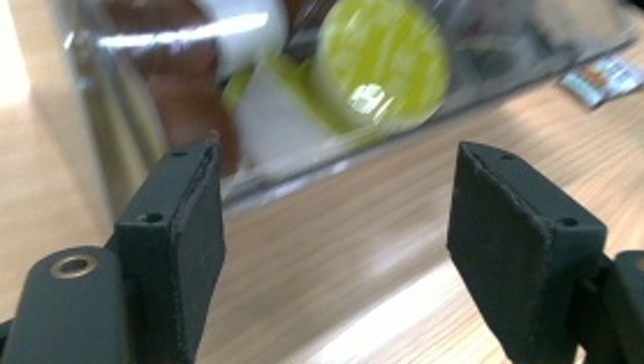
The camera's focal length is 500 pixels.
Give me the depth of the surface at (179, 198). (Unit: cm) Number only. 8.3
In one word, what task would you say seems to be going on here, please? Grasping
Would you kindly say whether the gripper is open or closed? The gripper is open.
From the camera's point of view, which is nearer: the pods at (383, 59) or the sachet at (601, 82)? pods
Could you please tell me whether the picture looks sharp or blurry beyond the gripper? The picture looks blurry beyond the gripper.
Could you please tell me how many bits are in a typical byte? Eight bits
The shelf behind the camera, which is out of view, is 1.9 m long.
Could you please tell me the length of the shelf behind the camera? The shelf is 1.9 m long.
